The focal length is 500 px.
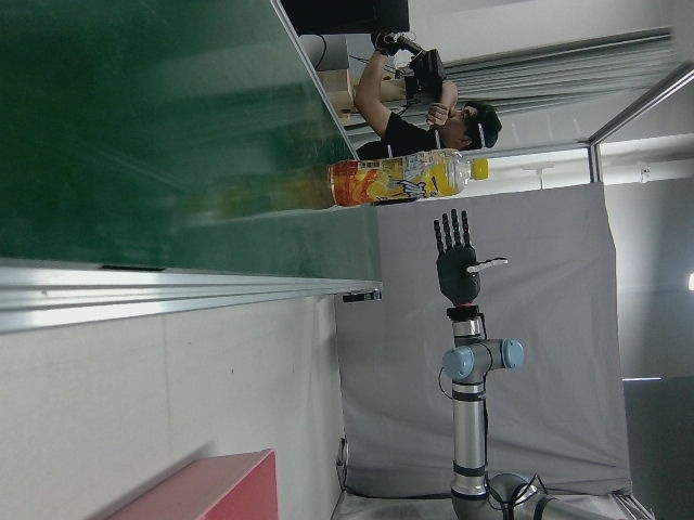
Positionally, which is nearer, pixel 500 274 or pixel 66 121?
pixel 66 121

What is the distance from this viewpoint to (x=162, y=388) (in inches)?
23.48

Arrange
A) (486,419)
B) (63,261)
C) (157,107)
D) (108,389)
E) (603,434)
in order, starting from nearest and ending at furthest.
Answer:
(63,261)
(157,107)
(108,389)
(486,419)
(603,434)

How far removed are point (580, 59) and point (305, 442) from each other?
246.2 cm

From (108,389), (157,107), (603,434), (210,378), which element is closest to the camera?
(157,107)

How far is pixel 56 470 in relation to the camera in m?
0.420

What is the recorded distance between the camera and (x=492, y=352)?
1.240 m

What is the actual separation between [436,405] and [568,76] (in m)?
2.081

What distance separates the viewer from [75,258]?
16.6cm

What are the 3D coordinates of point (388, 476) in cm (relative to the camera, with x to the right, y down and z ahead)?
(13.6, 73.5, 169.6)

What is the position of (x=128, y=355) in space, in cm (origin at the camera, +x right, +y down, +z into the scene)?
(-23.5, 10.3, 53.4)

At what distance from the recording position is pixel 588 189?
1653mm

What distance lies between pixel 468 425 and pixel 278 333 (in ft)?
1.722

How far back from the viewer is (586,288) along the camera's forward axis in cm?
164.7

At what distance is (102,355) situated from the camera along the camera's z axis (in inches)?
19.34

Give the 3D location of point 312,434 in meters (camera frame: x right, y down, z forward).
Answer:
(-0.093, 0.457, 1.302)

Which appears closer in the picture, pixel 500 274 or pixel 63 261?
pixel 63 261

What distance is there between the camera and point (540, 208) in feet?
5.505

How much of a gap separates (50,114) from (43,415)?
345 mm

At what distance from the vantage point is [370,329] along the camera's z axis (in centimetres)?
174.3

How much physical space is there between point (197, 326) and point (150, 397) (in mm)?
147

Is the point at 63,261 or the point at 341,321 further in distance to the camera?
the point at 341,321

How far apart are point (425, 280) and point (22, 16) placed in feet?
5.291
